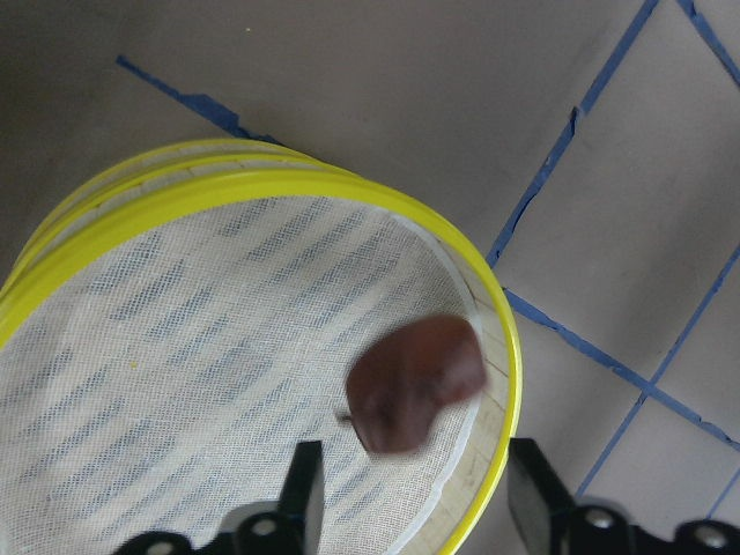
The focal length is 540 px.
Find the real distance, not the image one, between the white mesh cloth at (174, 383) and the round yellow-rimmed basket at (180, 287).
~4.3 centimetres
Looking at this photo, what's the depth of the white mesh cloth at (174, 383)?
~22.5 centimetres
